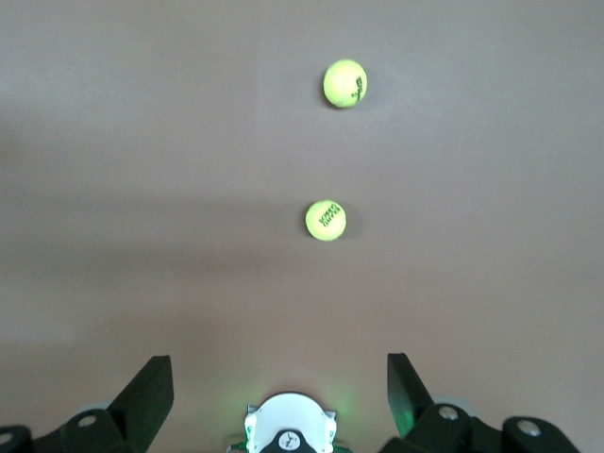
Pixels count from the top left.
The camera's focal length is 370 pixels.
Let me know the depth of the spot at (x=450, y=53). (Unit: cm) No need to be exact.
59

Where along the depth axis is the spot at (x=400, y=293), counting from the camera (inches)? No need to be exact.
27

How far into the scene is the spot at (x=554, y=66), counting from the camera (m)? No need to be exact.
0.59

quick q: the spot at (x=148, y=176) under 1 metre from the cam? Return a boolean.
True

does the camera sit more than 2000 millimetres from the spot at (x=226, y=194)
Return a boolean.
False

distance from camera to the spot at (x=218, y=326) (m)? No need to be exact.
0.71

